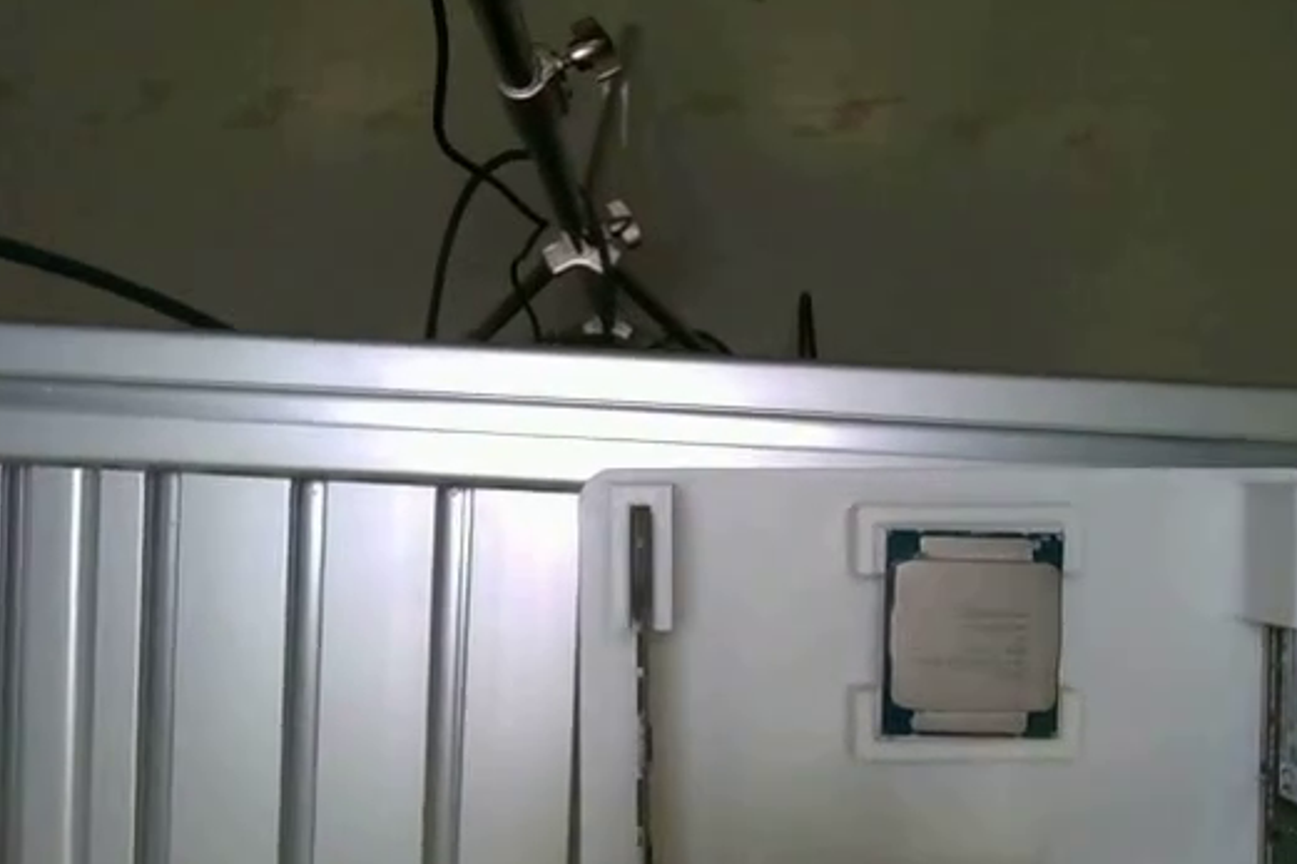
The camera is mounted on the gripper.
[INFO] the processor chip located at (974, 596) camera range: 24.5 cm
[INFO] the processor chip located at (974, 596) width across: 4.3 cm
